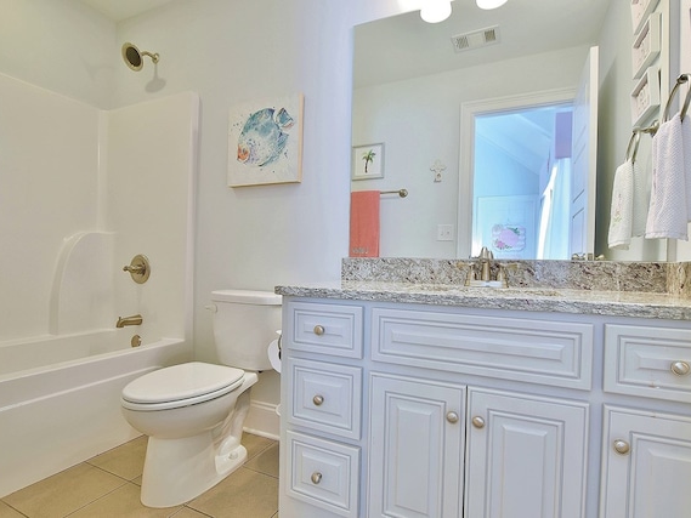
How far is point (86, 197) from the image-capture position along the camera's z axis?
7.60 feet

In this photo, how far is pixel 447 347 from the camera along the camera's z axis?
1.01m

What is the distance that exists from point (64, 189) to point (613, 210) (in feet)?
9.22

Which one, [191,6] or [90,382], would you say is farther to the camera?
[191,6]

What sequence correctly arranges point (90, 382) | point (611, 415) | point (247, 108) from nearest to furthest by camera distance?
point (611, 415) → point (90, 382) → point (247, 108)

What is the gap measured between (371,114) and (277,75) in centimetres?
59

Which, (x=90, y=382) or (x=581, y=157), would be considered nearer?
(x=581, y=157)

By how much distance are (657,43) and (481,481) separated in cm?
144

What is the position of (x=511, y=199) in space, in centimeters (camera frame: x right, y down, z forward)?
(64, -23, 144)

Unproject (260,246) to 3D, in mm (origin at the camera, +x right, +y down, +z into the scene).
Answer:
(-456, -65, 1943)

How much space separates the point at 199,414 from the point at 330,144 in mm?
1295

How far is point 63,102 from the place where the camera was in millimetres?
2162

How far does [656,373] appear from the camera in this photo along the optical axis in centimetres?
82

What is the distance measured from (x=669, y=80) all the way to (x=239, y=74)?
1.85 meters

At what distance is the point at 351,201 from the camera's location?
1737 mm

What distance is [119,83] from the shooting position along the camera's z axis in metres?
2.46

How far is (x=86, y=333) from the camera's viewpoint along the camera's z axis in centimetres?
218

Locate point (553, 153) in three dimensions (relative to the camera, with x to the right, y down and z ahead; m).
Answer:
(0.76, -0.39, 1.38)

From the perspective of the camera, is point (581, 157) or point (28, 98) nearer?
point (581, 157)

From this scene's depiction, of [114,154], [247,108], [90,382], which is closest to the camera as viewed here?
[90,382]

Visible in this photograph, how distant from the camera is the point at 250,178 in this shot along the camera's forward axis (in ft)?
6.33

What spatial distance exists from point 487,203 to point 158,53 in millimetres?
2204

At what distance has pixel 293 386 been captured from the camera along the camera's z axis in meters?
1.21
